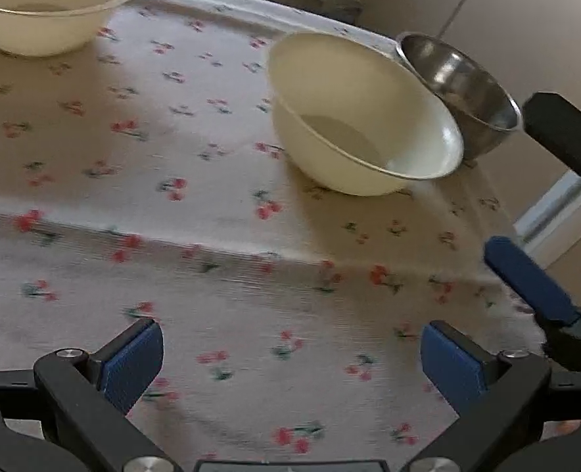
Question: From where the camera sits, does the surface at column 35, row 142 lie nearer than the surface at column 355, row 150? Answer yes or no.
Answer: yes

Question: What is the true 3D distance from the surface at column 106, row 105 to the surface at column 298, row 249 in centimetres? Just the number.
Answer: 11.1

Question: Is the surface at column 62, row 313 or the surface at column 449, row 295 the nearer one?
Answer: surface at column 62, row 313

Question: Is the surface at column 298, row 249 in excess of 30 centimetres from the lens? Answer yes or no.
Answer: no

